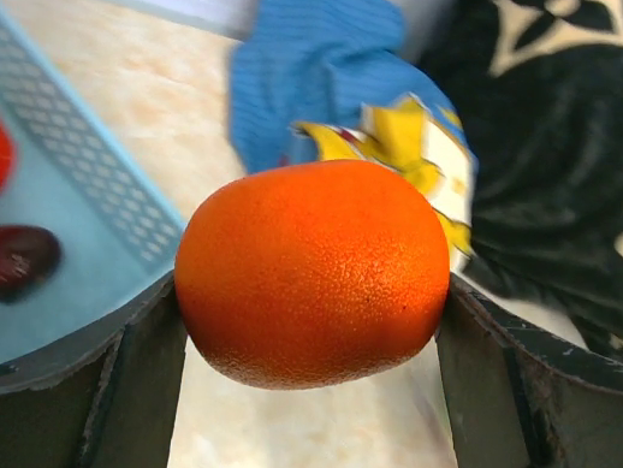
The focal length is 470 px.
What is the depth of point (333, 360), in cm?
11.1
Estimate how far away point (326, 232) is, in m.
0.108
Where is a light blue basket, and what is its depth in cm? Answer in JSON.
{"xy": [77, 185], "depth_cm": 33.6}
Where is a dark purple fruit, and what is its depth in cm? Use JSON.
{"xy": [21, 258], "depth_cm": 27.5}
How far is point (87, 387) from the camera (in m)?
0.078
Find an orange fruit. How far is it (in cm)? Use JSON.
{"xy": [312, 267], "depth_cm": 10.6}
